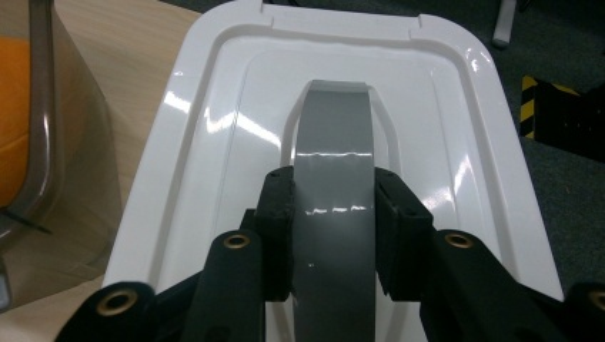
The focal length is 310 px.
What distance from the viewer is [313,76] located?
0.170 metres

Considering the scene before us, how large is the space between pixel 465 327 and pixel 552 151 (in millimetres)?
1385

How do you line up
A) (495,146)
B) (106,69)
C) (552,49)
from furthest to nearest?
1. (552,49)
2. (106,69)
3. (495,146)

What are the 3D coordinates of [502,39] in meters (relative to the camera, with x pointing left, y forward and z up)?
(-0.893, 1.358, 0.589)

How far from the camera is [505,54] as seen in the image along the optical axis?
4.457ft

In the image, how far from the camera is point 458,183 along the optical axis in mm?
146

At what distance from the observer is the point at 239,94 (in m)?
0.163

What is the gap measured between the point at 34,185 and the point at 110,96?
218 mm

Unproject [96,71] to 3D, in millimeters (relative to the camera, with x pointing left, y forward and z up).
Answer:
(222, 333, 109)

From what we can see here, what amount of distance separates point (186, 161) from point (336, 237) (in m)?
0.084

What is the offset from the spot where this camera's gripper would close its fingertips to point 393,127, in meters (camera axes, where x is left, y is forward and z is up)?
(-0.039, 0.049, 0.031)

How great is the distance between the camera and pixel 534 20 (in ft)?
4.931

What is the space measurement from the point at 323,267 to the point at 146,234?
6.6 cm

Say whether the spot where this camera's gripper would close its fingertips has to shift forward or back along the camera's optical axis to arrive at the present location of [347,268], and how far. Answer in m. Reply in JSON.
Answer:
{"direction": "back", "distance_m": 0.029}

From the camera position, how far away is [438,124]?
16.4 cm

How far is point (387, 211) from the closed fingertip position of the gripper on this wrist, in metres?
0.034

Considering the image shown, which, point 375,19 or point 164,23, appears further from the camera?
point 164,23

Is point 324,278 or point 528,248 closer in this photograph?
point 324,278

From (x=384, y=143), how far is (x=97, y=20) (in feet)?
1.310

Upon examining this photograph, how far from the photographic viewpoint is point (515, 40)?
55.62 inches

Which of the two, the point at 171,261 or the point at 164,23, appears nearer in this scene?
the point at 171,261

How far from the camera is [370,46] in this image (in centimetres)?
18.0

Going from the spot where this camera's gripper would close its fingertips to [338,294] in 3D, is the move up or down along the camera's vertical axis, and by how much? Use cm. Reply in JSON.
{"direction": "down", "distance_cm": 2.5}

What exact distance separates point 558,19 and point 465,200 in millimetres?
1986

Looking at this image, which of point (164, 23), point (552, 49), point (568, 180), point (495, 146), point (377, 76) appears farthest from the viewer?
point (552, 49)

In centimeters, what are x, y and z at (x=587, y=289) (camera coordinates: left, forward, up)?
(-5.4, 5.8, -2.2)

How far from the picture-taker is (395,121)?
16.3cm
